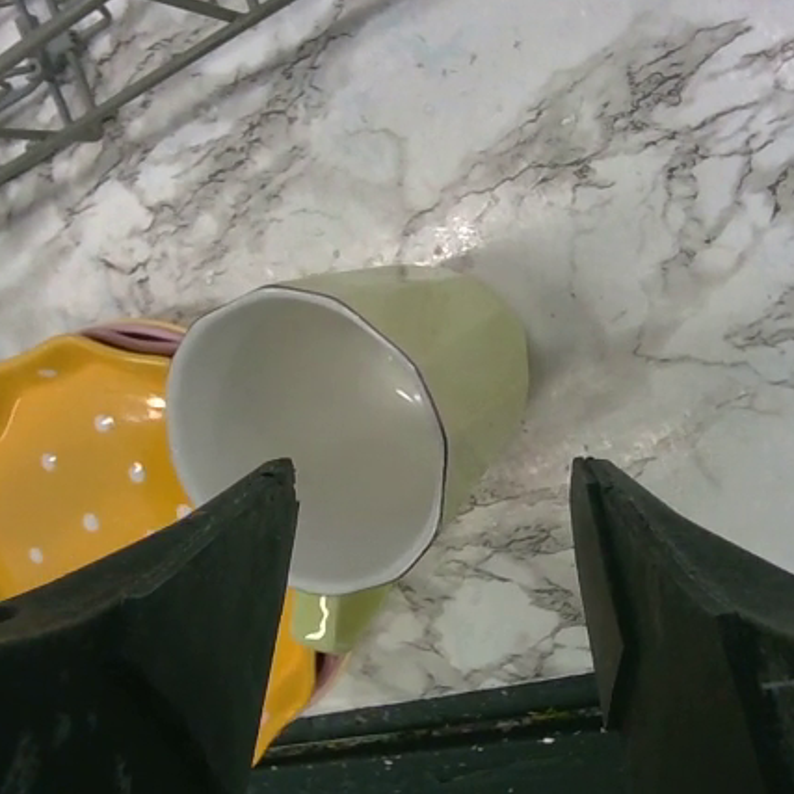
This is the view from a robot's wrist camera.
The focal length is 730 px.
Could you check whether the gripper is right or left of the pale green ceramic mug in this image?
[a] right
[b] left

a

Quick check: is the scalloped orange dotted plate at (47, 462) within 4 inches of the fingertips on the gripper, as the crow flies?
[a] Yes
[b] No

b

